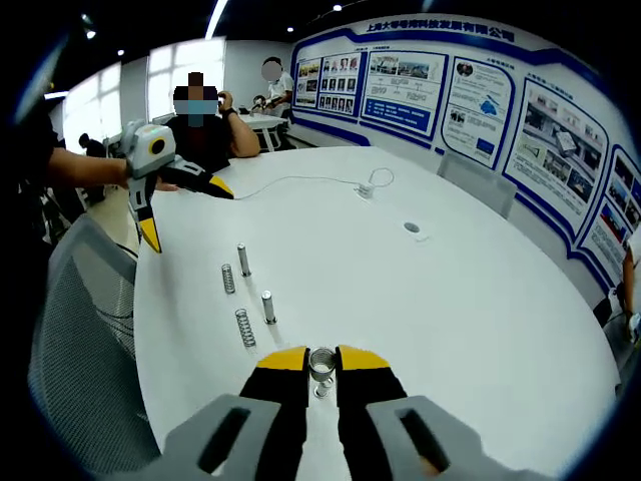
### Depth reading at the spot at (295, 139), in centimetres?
428.8 centimetres

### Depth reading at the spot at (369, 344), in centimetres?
25.0 centimetres

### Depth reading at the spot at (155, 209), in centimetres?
44.5 centimetres

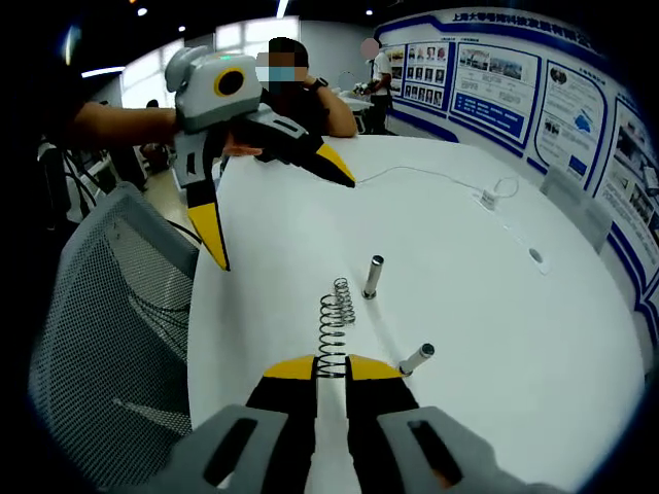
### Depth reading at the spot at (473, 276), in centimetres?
26.3 centimetres

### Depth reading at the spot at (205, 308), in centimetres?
22.0 centimetres

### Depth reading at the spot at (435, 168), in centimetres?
53.4 centimetres

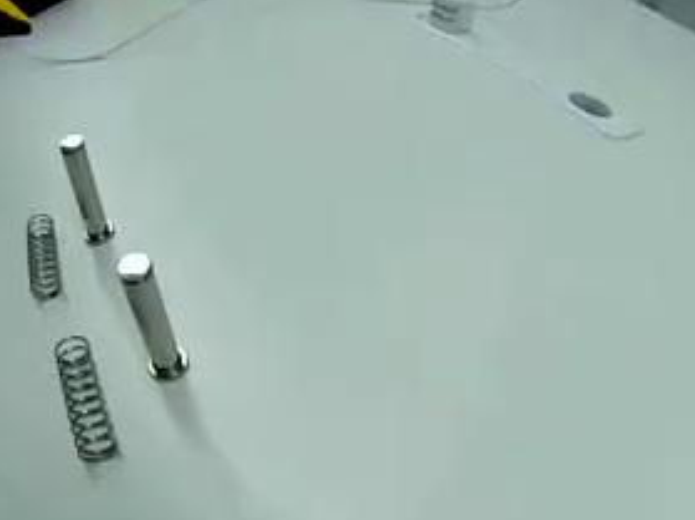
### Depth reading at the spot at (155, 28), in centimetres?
47.0 centimetres

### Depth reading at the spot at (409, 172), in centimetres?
30.0 centimetres

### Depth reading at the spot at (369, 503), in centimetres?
16.4 centimetres

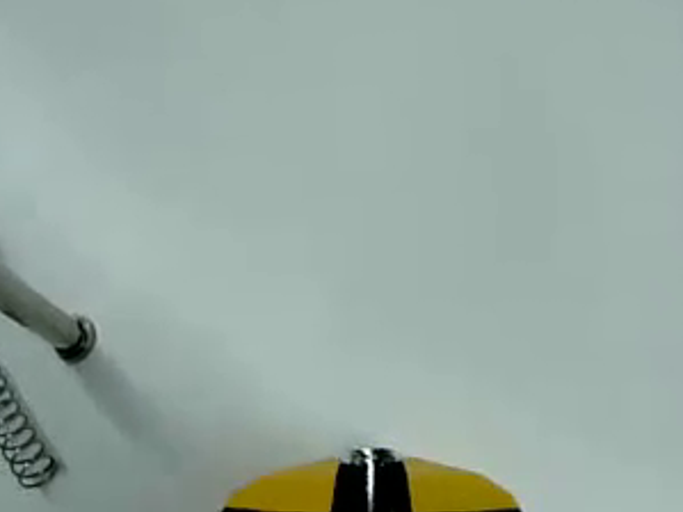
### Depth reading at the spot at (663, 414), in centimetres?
11.7 centimetres

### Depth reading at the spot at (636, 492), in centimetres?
10.8 centimetres

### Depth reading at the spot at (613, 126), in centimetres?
17.0 centimetres

